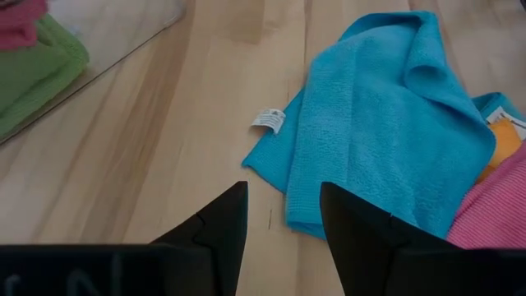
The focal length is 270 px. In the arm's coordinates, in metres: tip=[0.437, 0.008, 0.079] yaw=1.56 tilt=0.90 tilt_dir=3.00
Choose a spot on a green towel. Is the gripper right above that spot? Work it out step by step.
Green towel: pixel (37, 70)
Where the gripper would land: (262, 240)
Offset right in the image ~ -0.155 m
Offset up in the image ~ 0.095 m
Image right, in the arm's axes = (cos(yaw), sin(yaw)) = (cos(1.56), sin(1.56)) = (0.011, 1.000)
Image up, in the arm's axes = (-sin(yaw), cos(yaw)) = (-1.000, 0.011)
Move = offset right * image right + offset up * image up = -0.155 * (0.011, 1.000) + 0.095 * (-1.000, 0.011) = (-0.097, -0.154) m
Target = tip + move = (0.437, 0.008) + (-0.097, -0.154) = (0.340, -0.146) m
Distance to move = sqrt((-0.097)**2 + (-0.154)**2) = 0.182 m
Lined up (within 0.02 m)? 0.182 >= 0.02, so no
